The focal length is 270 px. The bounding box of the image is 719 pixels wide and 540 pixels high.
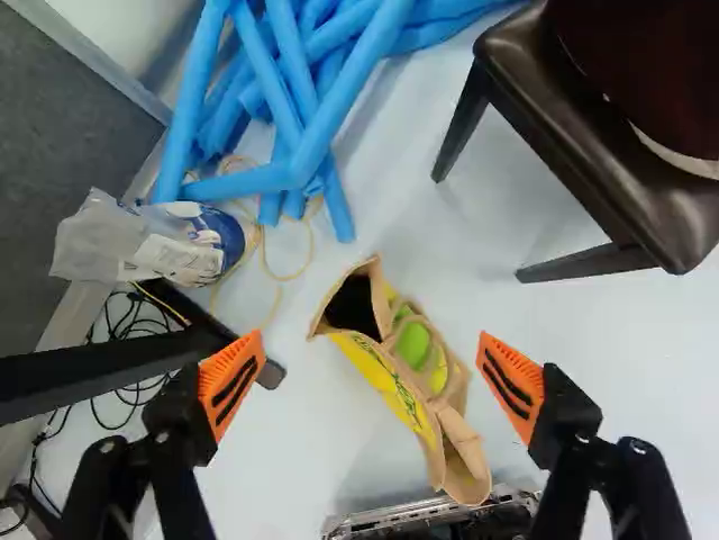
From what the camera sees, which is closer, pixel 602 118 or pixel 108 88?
pixel 602 118

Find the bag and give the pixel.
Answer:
(396, 385)

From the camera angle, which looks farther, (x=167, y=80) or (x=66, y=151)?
(x=167, y=80)

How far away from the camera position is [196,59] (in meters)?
0.650

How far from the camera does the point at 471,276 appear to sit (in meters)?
0.789

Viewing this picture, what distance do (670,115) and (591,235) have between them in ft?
1.942

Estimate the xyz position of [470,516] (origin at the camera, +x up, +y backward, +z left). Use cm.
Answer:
(-58.6, -65.5, -25.0)

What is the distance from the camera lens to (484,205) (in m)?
0.801

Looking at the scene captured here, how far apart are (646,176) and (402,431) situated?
761 mm

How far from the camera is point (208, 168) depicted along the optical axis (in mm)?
852

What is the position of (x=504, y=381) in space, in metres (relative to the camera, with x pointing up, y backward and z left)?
(-0.054, -0.143, -0.073)

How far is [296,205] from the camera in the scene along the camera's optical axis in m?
0.813

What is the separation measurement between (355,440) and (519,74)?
89.4cm

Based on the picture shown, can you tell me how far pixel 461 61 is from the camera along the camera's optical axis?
2.760ft

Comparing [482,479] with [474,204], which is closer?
[482,479]

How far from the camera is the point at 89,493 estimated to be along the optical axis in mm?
83

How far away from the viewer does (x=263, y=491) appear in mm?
790

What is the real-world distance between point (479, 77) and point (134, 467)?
58.1 cm
